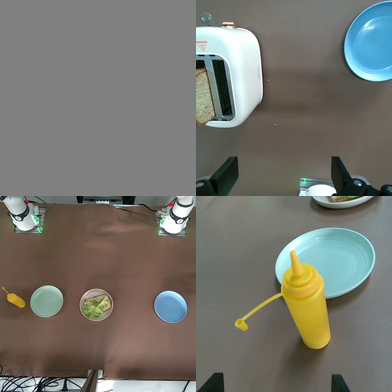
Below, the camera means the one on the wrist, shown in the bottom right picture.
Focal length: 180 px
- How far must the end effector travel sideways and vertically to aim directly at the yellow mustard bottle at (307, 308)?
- 2.8cm right, 5.8cm up.
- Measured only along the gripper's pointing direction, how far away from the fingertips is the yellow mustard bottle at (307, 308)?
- Approximately 4.3cm.
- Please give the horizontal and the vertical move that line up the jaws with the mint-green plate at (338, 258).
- 11.3cm right, 14.5cm up.
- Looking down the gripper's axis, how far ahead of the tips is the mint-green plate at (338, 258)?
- Approximately 24.3cm.
